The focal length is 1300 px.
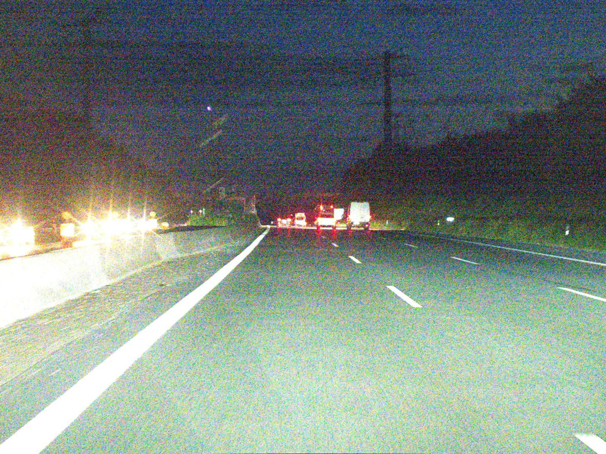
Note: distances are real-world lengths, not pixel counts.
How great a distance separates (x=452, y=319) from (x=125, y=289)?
8219mm

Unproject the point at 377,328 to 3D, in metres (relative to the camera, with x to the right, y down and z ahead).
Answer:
(0.95, 1.30, 16.70)

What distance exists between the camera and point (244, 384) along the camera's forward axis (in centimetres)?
1127

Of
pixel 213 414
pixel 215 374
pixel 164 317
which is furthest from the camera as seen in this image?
pixel 164 317

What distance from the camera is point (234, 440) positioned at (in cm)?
862

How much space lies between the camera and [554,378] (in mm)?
11929

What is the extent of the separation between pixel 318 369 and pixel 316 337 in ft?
9.89

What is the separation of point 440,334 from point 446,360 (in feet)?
9.59

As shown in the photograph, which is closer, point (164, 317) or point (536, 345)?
point (536, 345)

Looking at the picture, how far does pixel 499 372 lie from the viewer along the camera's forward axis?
483 inches

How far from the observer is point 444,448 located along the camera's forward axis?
8.21 metres

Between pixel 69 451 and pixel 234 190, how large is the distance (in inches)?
2767

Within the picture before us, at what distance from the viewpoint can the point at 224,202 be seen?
7410 cm

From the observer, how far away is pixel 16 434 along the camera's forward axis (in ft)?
28.6

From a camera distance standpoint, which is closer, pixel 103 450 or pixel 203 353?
pixel 103 450

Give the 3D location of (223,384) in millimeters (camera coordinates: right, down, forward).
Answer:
(-683, 1354, 11200)

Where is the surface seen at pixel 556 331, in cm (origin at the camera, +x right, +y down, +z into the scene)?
(326, 133, 1663)

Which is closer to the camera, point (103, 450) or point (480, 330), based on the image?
point (103, 450)

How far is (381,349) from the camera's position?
554 inches

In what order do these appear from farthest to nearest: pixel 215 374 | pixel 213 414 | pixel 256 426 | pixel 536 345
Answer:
1. pixel 536 345
2. pixel 215 374
3. pixel 213 414
4. pixel 256 426

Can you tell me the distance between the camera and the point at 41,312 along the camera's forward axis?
1816cm

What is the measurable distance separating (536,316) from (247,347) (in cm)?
614

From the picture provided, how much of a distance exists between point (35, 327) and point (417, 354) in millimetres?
5307
